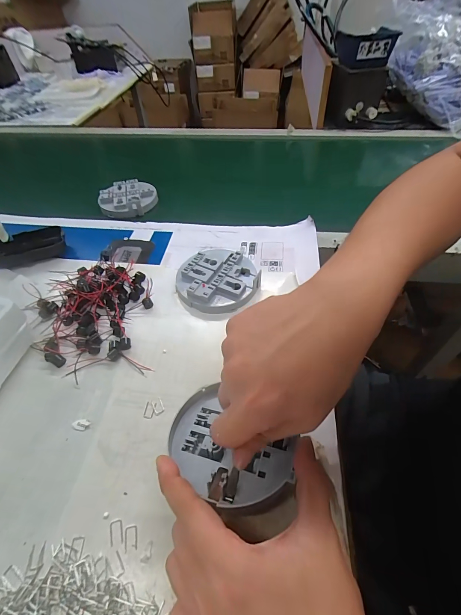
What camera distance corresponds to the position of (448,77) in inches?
27.24

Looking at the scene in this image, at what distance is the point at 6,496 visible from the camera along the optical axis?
0.792ft

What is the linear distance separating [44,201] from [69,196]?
8.3 centimetres

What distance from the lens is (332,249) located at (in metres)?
0.437

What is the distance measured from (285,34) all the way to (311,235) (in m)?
2.549

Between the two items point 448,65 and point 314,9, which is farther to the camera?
point 314,9

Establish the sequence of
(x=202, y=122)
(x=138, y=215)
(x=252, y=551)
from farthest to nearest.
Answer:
(x=202, y=122), (x=138, y=215), (x=252, y=551)

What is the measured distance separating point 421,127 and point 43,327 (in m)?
0.908

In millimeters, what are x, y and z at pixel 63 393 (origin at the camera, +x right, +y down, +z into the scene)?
(-166, 86, 296)

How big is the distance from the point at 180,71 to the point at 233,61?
0.370 metres

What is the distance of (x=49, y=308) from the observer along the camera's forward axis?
0.360 meters

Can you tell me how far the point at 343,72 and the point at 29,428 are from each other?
0.880m

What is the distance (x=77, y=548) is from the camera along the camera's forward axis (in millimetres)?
218

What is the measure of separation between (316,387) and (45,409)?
0.259 meters

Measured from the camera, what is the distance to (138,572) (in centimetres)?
20.8

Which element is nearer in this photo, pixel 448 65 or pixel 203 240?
pixel 203 240

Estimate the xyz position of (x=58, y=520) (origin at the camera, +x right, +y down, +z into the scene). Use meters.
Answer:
(-0.133, 0.165, 0.230)

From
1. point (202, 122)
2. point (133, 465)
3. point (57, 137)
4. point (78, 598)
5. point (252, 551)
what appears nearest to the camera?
point (252, 551)

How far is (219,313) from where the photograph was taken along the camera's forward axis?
362mm

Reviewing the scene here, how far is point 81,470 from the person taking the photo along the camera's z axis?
0.253 metres

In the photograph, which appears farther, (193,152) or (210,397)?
(193,152)

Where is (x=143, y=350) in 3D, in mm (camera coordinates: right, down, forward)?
(-97, 48, 330)

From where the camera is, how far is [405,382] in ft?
1.471
